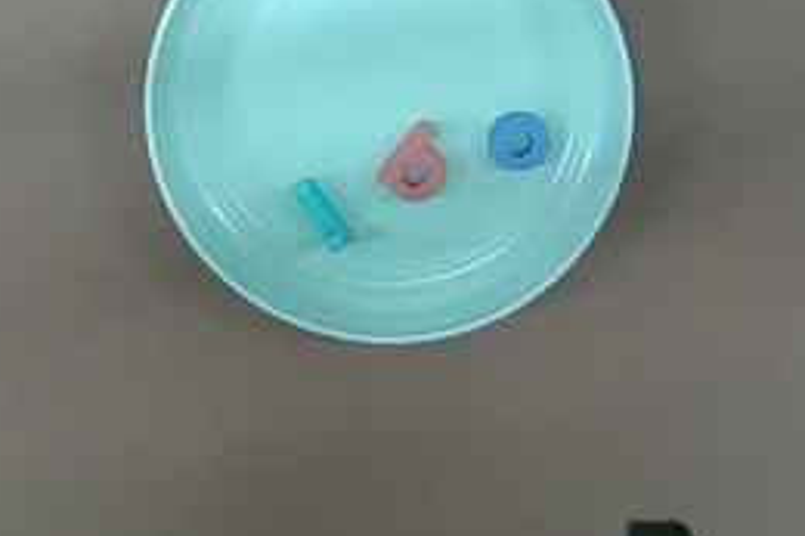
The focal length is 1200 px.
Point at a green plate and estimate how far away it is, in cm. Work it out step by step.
Pixel: (379, 4)
Edge pixels: (147, 106), (633, 106)
Size in the image = 633 - 147 = 486 px
True size ≈ 19.8 cm
Depth = focal length × true size / size in the image = 1200 × 19.8 / 486 = 48.9 cm
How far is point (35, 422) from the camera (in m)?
0.551
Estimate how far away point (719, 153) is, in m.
0.512
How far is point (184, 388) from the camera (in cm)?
54.5
